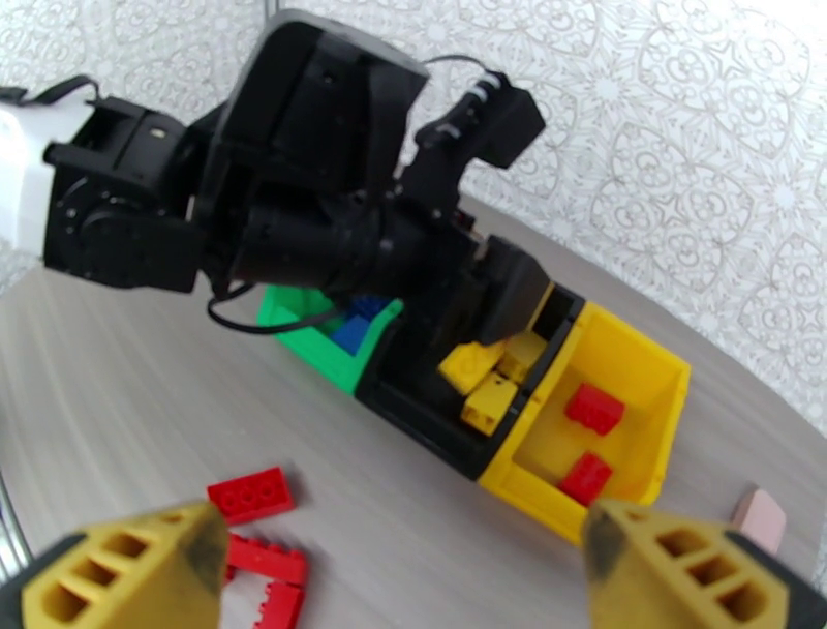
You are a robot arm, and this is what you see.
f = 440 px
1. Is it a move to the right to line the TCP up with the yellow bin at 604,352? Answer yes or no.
yes
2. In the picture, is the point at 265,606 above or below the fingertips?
below
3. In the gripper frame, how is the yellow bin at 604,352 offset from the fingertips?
right: 178 mm / down: 113 mm / forward: 259 mm
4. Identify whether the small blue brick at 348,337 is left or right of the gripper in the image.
left
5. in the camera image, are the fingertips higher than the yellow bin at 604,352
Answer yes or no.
no
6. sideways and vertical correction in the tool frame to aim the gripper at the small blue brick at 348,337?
left: 56 mm / down: 102 mm
